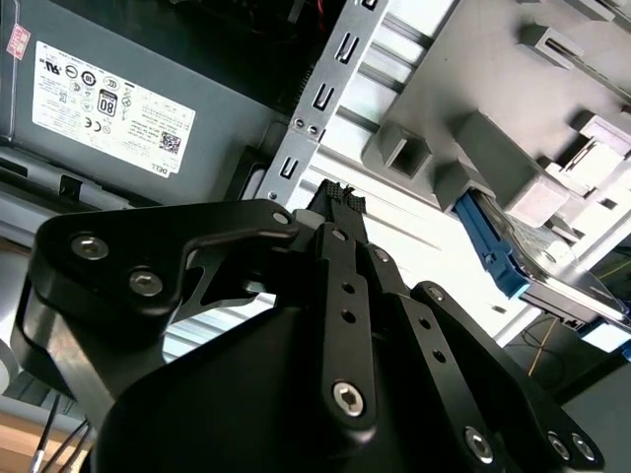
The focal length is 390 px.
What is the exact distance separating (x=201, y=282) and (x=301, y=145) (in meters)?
0.106

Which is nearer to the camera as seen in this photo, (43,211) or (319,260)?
(319,260)

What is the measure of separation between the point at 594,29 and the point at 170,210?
35.0cm

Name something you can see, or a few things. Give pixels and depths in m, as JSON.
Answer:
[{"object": "disk", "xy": [505, 251], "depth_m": 0.256}]

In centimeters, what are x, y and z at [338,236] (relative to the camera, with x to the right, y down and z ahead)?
(0.8, 0.1, 12.2)

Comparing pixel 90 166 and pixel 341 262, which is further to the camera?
pixel 90 166

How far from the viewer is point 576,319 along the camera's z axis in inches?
10.08

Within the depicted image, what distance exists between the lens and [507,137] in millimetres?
276

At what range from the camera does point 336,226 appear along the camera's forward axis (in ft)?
0.413

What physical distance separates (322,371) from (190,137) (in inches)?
6.53

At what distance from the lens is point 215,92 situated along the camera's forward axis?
7.37 inches

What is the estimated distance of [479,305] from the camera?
456mm

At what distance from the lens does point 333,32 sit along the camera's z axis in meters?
0.157

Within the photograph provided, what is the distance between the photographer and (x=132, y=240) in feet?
0.260

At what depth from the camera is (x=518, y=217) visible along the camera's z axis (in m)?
0.229

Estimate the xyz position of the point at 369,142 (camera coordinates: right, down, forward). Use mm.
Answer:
(51, -85, 358)

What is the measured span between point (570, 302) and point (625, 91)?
193mm

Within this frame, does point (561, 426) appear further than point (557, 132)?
No
